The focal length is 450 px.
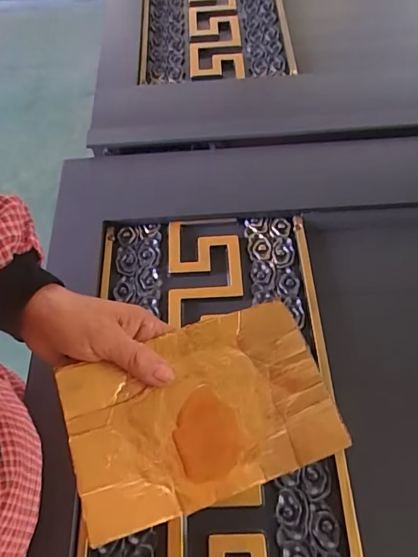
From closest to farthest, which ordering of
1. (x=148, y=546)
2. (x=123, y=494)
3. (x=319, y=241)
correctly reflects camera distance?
(x=123, y=494), (x=148, y=546), (x=319, y=241)

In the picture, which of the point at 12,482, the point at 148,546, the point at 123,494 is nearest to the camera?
the point at 123,494

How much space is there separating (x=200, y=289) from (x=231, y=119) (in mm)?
275

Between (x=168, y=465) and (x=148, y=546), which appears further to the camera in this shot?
(x=148, y=546)

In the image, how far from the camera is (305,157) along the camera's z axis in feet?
2.132

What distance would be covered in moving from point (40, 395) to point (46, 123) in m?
1.573

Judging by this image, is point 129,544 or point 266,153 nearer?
point 129,544

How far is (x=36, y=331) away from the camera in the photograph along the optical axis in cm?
30.4

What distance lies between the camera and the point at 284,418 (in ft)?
0.979

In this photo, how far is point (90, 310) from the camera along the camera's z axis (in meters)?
0.303

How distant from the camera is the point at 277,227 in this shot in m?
0.606

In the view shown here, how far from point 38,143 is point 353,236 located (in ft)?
5.486

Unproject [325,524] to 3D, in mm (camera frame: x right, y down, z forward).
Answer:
(111, 235, 436)

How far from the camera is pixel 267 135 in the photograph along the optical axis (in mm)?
640

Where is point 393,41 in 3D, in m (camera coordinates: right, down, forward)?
(0.288, -0.370, 0.696)

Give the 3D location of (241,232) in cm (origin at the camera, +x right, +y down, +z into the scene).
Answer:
(4.4, -6.3, 60.9)

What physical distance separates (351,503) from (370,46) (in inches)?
25.48

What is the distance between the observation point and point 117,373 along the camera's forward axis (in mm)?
311

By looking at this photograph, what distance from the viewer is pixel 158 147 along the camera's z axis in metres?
0.652

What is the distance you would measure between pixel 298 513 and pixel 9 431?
281 millimetres

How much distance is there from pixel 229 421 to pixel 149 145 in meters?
0.473

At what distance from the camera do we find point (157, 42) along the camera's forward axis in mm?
819
